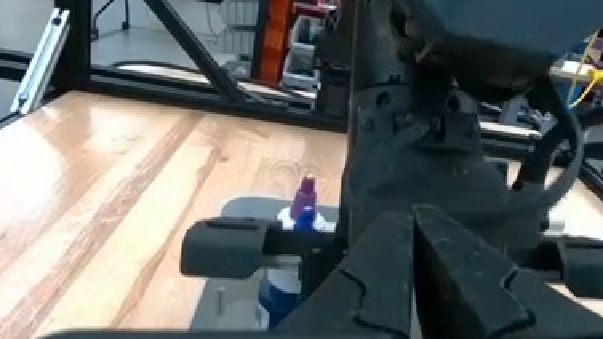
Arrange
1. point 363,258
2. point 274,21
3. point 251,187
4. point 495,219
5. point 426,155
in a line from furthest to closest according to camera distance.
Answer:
point 274,21 > point 251,187 > point 426,155 > point 495,219 > point 363,258

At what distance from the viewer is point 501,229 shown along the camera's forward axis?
17.5 cm

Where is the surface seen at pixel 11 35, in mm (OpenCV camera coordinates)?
(-1587, -744, 3029)

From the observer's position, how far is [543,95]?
6.92 inches

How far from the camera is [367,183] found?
0.202 meters

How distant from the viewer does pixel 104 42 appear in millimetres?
3434

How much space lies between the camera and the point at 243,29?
8.914ft

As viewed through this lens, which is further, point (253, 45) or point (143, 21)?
point (143, 21)

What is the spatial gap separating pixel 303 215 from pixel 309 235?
5.2cm

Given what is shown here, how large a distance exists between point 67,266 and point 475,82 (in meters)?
0.336

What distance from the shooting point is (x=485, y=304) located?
6.5cm

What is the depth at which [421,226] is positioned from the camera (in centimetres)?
9.4

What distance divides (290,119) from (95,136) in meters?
0.252

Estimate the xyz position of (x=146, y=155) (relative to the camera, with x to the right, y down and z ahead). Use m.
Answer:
(-0.165, -0.016, 0.585)

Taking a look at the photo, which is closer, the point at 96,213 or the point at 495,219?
the point at 495,219

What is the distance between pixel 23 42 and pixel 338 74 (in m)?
2.776

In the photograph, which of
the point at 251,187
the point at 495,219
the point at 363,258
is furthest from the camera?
the point at 251,187

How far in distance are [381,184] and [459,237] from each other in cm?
11.1

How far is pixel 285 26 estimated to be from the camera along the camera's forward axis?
100.36 inches

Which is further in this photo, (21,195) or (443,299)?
(21,195)

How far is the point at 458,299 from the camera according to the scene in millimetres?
72

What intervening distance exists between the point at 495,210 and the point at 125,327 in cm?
25.8

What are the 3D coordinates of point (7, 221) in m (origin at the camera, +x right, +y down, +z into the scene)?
(-0.228, 0.040, 0.438)
